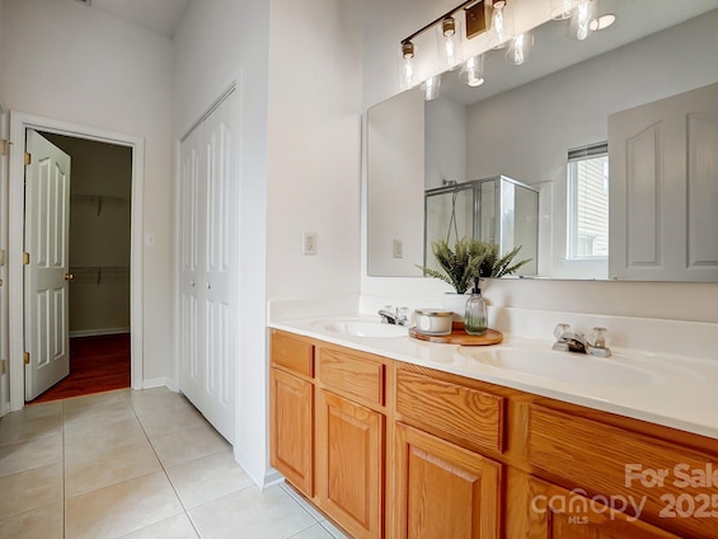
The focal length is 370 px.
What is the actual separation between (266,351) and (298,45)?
1434mm

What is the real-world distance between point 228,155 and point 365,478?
1.74 metres

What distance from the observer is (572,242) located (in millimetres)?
1220

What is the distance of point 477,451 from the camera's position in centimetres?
88

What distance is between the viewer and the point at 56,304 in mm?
2836

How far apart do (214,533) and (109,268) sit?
456cm

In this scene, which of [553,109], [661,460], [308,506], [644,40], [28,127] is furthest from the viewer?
[28,127]

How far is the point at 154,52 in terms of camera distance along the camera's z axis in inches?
115

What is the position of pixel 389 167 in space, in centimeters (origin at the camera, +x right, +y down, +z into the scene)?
(15, -52, 187)

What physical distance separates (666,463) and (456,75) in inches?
58.1

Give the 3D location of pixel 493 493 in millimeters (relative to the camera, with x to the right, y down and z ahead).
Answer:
(308, 515, 848)

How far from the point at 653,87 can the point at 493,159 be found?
1.64 feet

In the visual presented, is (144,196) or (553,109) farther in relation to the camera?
(144,196)

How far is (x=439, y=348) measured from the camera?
112 centimetres

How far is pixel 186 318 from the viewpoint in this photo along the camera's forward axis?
2706 millimetres

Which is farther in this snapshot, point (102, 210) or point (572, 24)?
point (102, 210)

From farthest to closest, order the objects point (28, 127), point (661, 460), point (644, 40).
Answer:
1. point (28, 127)
2. point (644, 40)
3. point (661, 460)

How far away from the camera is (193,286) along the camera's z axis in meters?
2.55

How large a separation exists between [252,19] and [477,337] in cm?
179

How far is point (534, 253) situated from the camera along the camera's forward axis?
1.31m

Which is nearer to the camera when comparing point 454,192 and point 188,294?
point 454,192

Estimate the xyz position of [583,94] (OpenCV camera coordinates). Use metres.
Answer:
(0.72, -0.56, 1.20)

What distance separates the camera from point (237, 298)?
1.89 m
